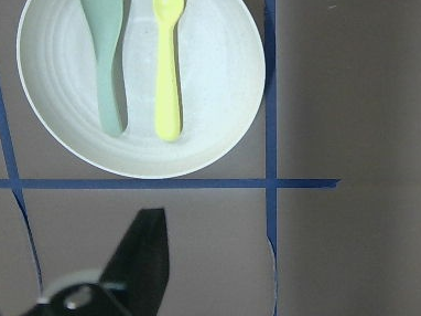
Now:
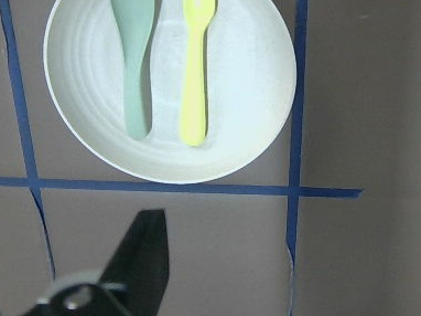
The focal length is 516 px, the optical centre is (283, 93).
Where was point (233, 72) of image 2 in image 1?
[205, 66]
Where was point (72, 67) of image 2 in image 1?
[46, 67]
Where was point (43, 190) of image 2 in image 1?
[25, 191]
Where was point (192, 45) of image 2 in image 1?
[163, 41]
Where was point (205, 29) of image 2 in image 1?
[175, 24]
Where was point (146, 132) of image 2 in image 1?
[121, 128]
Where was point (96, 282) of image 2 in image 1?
on the gripper
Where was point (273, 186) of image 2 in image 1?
[250, 178]
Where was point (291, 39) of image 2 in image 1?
[259, 31]
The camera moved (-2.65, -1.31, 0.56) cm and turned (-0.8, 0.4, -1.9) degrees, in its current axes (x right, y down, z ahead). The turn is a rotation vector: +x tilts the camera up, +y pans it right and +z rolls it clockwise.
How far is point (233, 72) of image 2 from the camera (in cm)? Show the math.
In image 1: (205, 66)
Lens distortion: small
With the camera's turn undone = (205, 66) rotated by (0.8, -0.4, 1.9) degrees = (202, 56)
Disparity in x = 202 - 233 = -31 px
Pixels from centre = 202 - 283 = -81 px
Depth = (focal length * move right - pixels from centre * move ahead) / disparity = (516 * (-2.65) - (-81) * 0.56) / (-31) = (-1367.4 - (-45.36)) / (-31) = -1322.04 / (-31) = 42.6 cm
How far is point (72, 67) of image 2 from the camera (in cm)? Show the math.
In image 1: (46, 67)
Lens distortion: small
With the camera's turn undone = (46, 67) rotated by (0.8, -0.4, 1.9) degrees = (43, 52)
Disparity in x = 43 - 72 = -29 px
Pixels from centre = 43 - 283 = -240 px
Depth = (focal length * move right - pixels from centre * move ahead) / disparity = (516 * (-2.65) - (-240) * 0.56) / (-29) = (-1367.4 - (-134.4)) / (-29) = -1233 / (-29) = 42.5 cm
